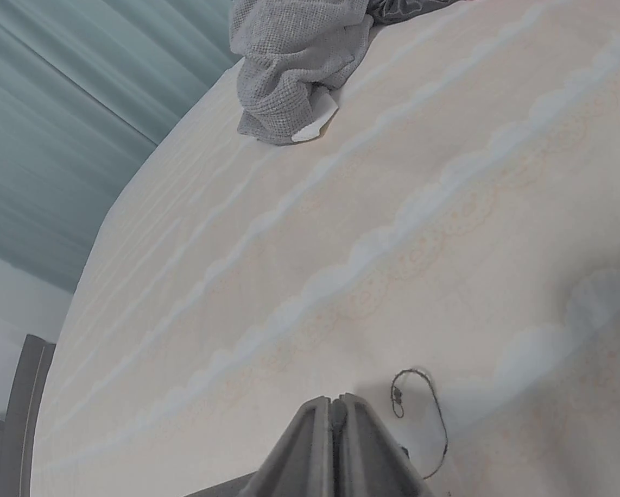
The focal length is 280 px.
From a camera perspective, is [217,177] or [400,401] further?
[217,177]

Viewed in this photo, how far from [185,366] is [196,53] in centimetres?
139.9

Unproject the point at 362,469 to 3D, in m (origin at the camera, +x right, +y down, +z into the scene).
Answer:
(0.012, 0.052, 0.054)

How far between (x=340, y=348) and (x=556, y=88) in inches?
6.51

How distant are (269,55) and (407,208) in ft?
0.549

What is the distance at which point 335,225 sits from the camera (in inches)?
5.93

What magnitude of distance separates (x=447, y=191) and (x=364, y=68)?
18.2 cm

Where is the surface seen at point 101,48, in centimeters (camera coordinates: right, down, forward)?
(-96.5, -91.0, 95.4)

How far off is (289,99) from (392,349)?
0.185m

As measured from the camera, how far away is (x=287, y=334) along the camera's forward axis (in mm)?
135

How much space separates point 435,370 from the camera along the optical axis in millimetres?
85

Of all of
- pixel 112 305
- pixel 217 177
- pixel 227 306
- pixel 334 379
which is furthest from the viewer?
pixel 112 305

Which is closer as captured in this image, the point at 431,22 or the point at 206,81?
the point at 431,22

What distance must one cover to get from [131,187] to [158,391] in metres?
1.037

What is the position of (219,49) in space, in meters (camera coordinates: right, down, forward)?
(-0.422, -0.903, 1.100)

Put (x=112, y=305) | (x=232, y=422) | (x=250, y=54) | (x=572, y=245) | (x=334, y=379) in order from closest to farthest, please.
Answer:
(x=572, y=245) → (x=334, y=379) → (x=232, y=422) → (x=250, y=54) → (x=112, y=305)

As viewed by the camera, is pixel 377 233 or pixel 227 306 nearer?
pixel 377 233

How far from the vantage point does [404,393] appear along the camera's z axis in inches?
3.47

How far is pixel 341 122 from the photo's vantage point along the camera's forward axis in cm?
20.1

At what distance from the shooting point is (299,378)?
0.118 m

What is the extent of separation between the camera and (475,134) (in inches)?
4.70

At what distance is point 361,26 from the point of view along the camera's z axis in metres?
0.246

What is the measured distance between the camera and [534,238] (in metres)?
0.082
